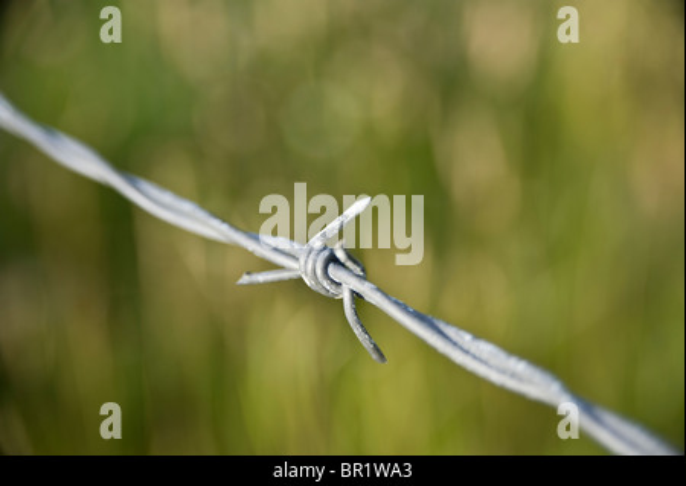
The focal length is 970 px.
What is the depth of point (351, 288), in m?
0.191
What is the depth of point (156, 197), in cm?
22.4
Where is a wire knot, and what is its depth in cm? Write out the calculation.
Pixel: (320, 271)
Edge pixels: (270, 236), (384, 361)
Span in pixels = √((384 − 270)² + (361 − 236)²) = 169 px
Actual span ≈ 3.4 cm
Depth = focal length × actual span ÷ span in pixels = 970 × 3.4 ÷ 169 = 19.5 cm
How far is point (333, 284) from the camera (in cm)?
19.4
